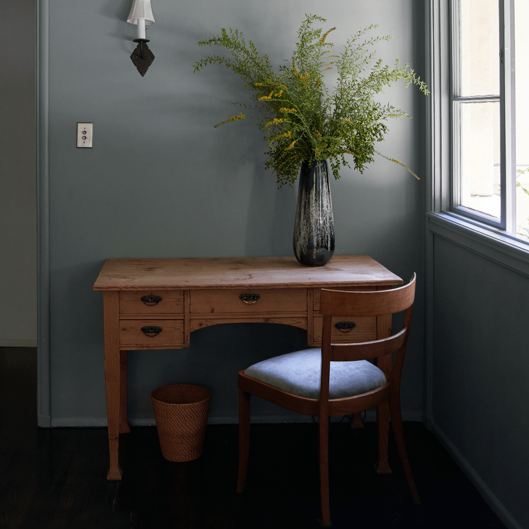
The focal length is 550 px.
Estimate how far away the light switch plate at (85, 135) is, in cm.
249.0
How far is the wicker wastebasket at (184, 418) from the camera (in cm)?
231.6
